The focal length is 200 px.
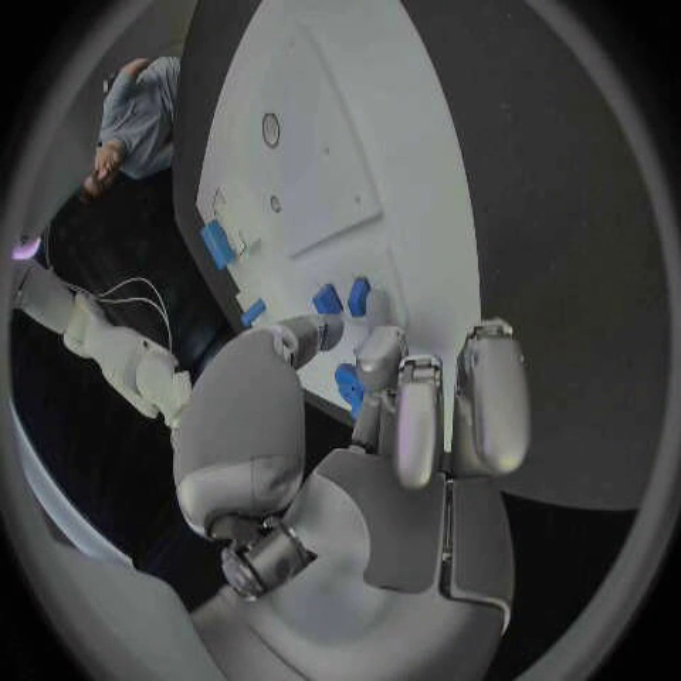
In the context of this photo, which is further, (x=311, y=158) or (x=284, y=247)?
(x=284, y=247)

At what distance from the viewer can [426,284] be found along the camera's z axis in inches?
4.65

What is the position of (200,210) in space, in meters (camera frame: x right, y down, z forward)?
(-0.262, -0.191, 0.265)

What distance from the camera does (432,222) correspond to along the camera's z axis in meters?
0.094

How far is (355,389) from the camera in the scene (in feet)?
0.745

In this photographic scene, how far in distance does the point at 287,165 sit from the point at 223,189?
0.113m

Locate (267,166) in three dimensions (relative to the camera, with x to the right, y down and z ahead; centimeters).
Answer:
(-6.2, -11.4, 12.6)

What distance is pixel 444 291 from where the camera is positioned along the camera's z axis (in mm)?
113

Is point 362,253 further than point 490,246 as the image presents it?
Yes

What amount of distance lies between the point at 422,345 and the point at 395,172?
0.342ft

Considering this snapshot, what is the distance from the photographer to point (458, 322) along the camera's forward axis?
0.387 feet

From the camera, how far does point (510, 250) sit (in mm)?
76

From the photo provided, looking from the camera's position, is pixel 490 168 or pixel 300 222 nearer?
pixel 490 168

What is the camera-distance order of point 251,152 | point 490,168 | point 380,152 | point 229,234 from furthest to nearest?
1. point 229,234
2. point 251,152
3. point 380,152
4. point 490,168

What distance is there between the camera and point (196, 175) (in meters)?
0.216

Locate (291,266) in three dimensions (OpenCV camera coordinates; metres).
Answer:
(-0.054, -0.062, 0.190)

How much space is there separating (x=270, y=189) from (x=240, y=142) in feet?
0.178

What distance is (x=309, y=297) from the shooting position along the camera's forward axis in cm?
19.8

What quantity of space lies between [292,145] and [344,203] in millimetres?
52

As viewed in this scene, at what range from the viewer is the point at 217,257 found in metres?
0.245

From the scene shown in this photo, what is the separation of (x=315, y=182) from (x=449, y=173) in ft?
0.276

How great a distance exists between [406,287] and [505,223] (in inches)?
2.85

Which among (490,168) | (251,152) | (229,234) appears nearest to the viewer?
(490,168)
